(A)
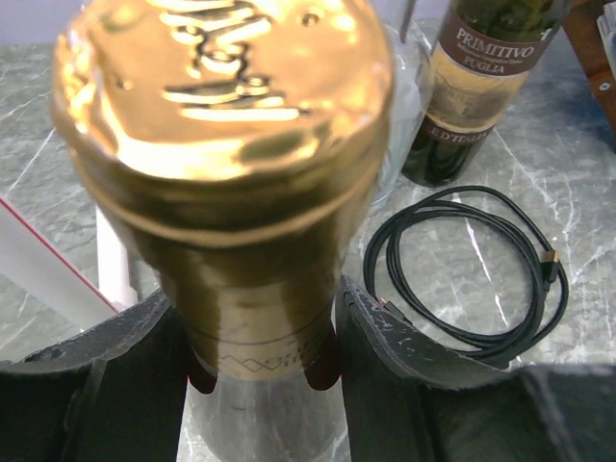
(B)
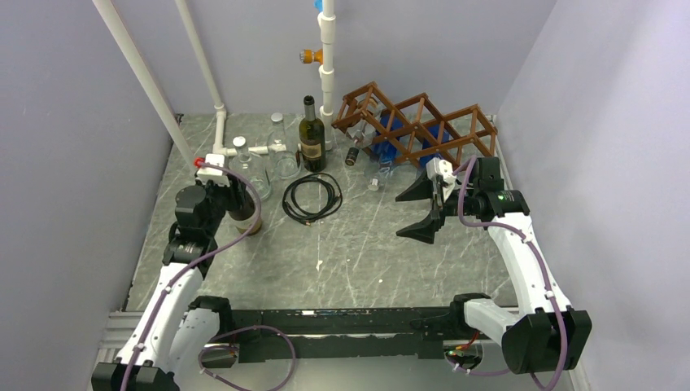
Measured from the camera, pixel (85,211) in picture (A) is 0.386 meters away.
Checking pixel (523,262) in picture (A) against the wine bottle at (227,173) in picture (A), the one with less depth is the wine bottle at (227,173) in picture (A).
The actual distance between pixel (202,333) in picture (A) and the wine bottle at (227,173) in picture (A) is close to 0.053 meters.
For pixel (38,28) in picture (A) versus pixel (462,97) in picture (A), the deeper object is pixel (38,28) in picture (A).
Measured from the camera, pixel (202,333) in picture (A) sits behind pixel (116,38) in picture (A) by 0.034 meters.
